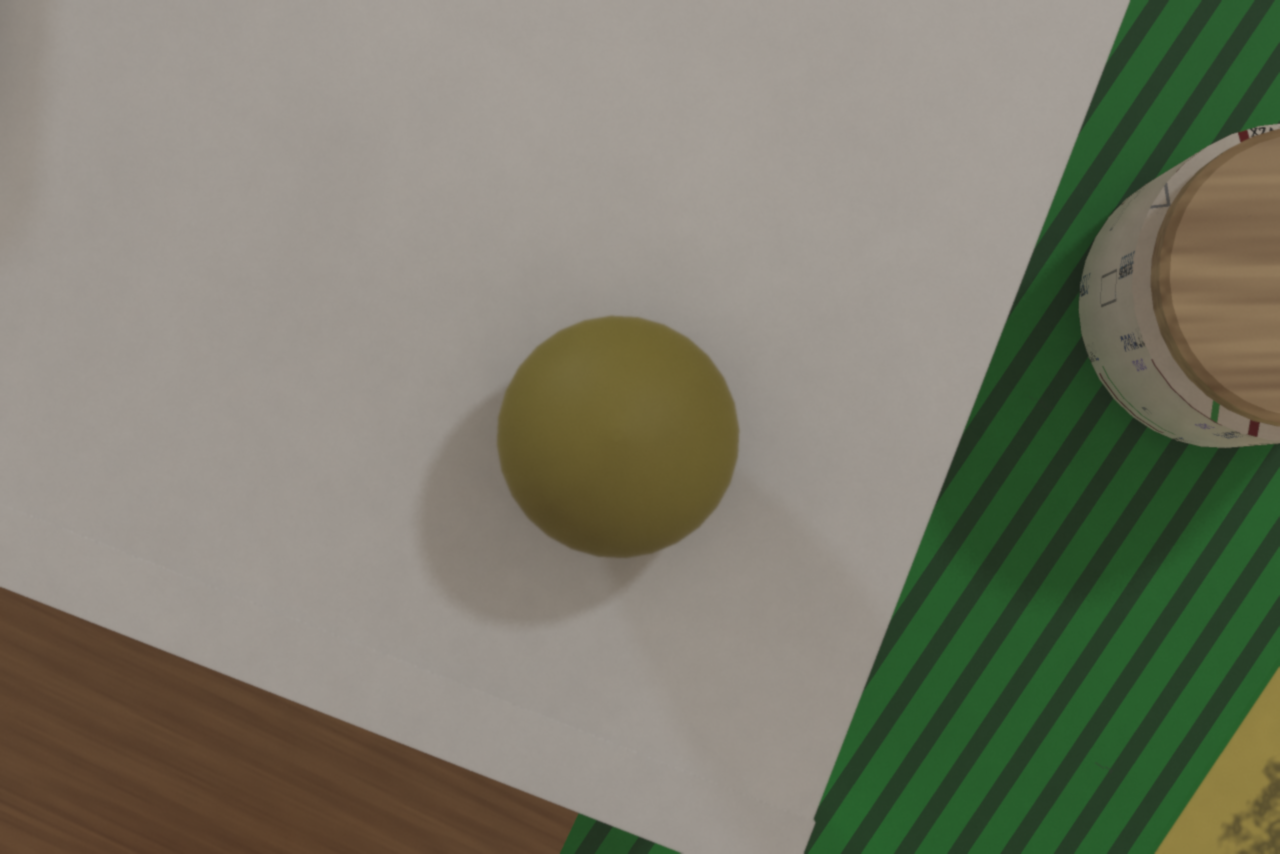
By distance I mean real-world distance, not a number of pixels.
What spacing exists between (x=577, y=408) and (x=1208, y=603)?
1.100 ft

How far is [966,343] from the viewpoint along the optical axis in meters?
0.48

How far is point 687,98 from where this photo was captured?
481 mm

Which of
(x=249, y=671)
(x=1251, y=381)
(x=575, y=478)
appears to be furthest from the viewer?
(x=1251, y=381)

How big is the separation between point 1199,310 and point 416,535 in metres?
0.23

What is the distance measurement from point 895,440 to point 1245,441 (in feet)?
0.71

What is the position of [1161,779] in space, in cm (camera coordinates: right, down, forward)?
(13.6, 9.2, 73.1)

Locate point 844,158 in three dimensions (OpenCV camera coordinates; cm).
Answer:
(3.5, -4.6, 48.1)

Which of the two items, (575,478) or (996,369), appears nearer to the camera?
(575,478)

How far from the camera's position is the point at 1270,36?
73.6cm

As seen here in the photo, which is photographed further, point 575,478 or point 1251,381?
point 1251,381

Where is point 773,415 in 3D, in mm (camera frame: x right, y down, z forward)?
(23, -2, 480)

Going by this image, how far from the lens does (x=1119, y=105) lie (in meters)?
0.74

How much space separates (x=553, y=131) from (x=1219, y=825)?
1251 millimetres

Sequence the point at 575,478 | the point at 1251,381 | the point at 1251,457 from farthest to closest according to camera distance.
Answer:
1. the point at 1251,457
2. the point at 1251,381
3. the point at 575,478

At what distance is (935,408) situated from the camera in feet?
1.57

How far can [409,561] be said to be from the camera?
18.86 inches

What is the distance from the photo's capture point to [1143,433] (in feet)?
2.41

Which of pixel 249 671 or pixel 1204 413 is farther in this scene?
pixel 1204 413

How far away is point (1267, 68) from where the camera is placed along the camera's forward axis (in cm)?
73.6

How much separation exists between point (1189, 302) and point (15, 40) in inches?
10.92

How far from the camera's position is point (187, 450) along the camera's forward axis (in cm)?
47.9

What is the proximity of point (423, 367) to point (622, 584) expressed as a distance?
0.05 m
